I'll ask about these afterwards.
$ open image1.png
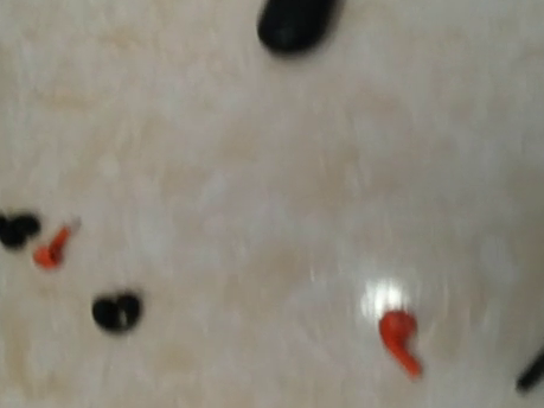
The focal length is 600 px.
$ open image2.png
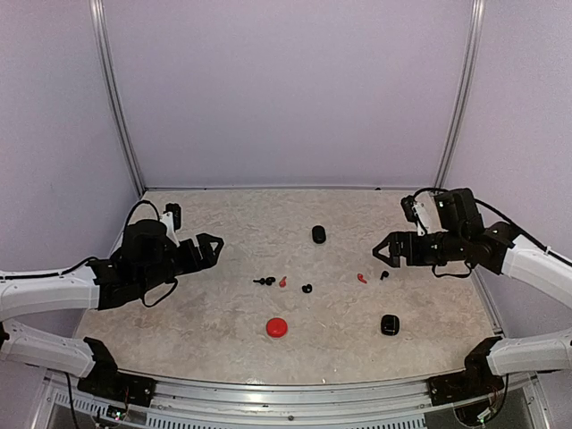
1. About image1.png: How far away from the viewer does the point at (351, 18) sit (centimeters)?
33.4
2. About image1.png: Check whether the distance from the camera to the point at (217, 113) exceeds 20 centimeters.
Yes
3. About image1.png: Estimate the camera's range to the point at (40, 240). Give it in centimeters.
36.0
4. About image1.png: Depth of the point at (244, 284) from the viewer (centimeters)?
29.9
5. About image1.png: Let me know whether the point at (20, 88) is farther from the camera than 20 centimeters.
Yes
